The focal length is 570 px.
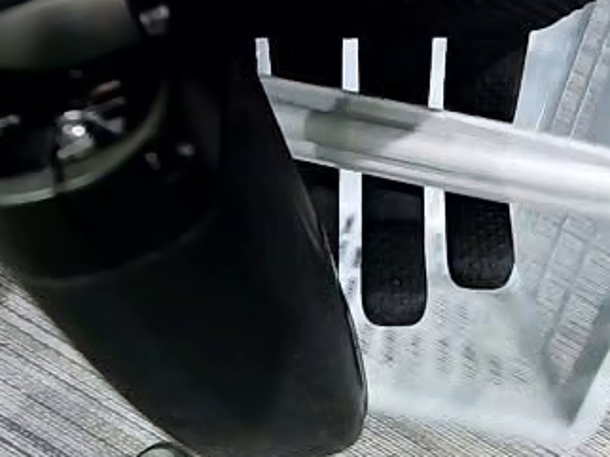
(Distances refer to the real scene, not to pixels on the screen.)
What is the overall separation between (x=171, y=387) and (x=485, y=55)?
70mm

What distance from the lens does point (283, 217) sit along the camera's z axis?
0.065 m

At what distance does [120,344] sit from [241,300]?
0.013 meters

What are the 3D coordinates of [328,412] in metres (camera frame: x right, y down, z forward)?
(0.004, 0.027, 0.083)

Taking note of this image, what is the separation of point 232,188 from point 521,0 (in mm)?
37

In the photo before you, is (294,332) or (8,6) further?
(294,332)

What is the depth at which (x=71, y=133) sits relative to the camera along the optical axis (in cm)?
5.1

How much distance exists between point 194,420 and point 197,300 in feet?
0.070

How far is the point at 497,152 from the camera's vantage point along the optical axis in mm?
97

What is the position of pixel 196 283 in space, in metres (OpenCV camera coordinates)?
(-0.011, 0.005, 0.058)

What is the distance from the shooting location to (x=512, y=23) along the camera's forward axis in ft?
0.228

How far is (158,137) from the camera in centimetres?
5.0

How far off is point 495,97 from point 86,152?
0.077 meters

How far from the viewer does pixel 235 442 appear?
7.8cm

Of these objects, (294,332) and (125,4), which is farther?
(294,332)

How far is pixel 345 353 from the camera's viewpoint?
81 mm

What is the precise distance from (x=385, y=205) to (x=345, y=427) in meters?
0.046

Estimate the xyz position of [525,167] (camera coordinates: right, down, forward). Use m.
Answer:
(0.039, -0.011, 0.097)

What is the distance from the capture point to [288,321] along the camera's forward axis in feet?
0.226

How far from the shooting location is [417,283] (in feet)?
0.398
